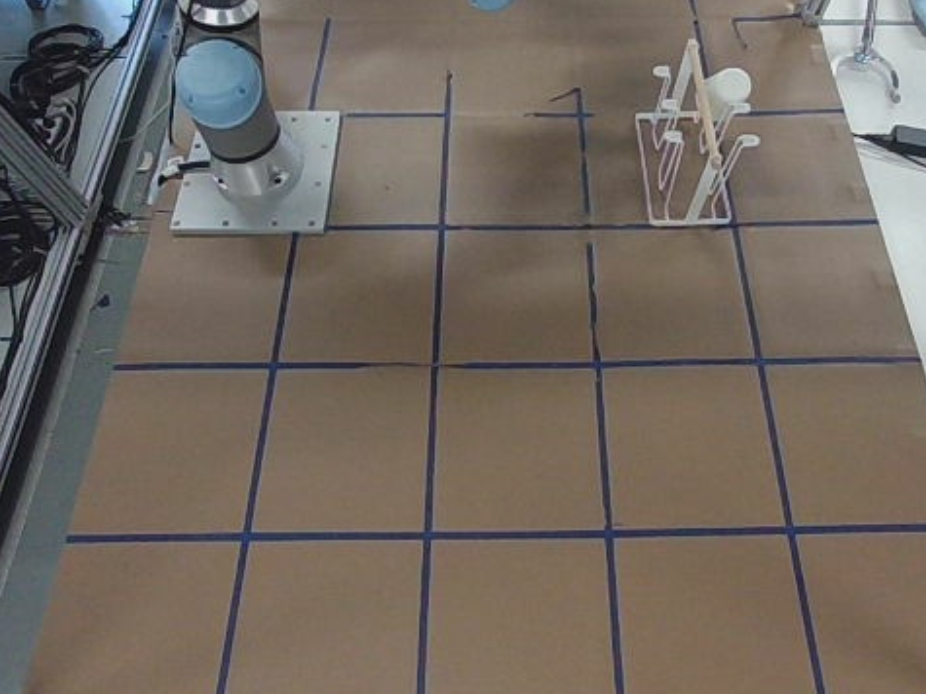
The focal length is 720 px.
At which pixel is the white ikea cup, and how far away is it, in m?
(728, 90), 1.126 m
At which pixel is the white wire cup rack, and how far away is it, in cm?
(681, 190), 119.7 cm
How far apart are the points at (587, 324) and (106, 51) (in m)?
2.00
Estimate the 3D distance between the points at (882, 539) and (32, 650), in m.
1.08
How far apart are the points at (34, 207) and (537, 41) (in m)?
1.49
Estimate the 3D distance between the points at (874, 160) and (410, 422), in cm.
96.6
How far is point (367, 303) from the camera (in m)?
1.11
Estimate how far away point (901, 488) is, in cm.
96.7
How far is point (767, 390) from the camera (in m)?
1.03
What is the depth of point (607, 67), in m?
1.35
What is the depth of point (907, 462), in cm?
98.1
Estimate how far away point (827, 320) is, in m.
1.09
